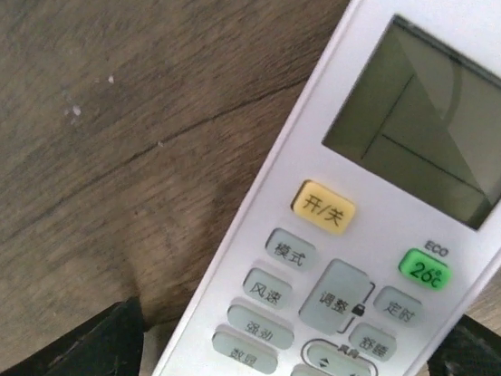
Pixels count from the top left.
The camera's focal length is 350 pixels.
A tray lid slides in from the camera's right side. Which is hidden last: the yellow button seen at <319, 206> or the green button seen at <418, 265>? The yellow button
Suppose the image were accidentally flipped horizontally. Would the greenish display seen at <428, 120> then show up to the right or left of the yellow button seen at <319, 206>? Left
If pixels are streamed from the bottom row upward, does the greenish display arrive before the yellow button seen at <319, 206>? No
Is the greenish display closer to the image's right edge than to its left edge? Yes
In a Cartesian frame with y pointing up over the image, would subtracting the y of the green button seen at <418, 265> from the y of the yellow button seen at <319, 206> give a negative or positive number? Positive
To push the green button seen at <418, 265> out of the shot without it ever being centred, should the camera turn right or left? Left
